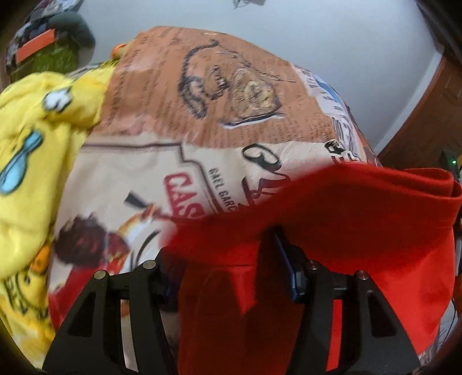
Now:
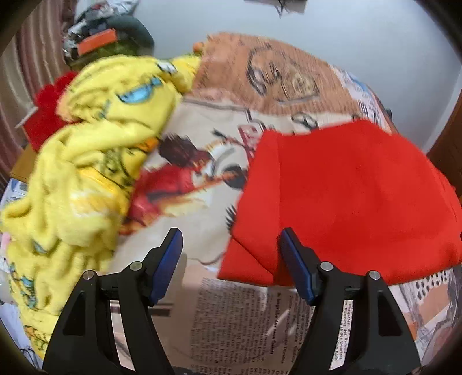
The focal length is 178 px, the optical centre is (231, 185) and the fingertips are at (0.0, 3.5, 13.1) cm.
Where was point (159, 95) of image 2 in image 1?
[37, 164]
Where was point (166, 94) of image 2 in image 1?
[49, 154]
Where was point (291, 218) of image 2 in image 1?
out of view
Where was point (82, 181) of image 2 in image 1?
out of view
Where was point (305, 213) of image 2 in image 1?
out of view
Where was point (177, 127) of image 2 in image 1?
[75, 202]
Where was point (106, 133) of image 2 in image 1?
out of view
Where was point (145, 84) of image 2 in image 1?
[16, 156]
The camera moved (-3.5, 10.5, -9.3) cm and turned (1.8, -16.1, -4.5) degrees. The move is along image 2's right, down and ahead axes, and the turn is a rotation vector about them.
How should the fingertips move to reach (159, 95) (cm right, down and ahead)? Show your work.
Same point in image 1: (37, 164)
Lens distortion: too large to triangulate
Depth: about 21.9 cm
Right of the camera: about -10.5 cm
Down from the camera: about -13.3 cm
From the fingertips = (right, down, depth) - fingertips = (-10.5, -13.3, 21.9) - (0.0, 3.5, 13.1) = (-10.5, -16.8, 8.8) cm
Would the fingertips close on that exact spot? no
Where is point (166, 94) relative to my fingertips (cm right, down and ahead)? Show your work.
Same point in image 1: (49, 154)
Lens distortion: too large to triangulate
Depth: about 23.1 cm
Right of the camera: about -9.9 cm
Down from the camera: about -14.0 cm
From the fingertips = (right, down, depth) - fingertips = (-9.9, -14.0, 23.1) - (0.0, 3.5, 13.1) = (-9.9, -17.5, 10.0) cm
Would the fingertips close on that exact spot? no
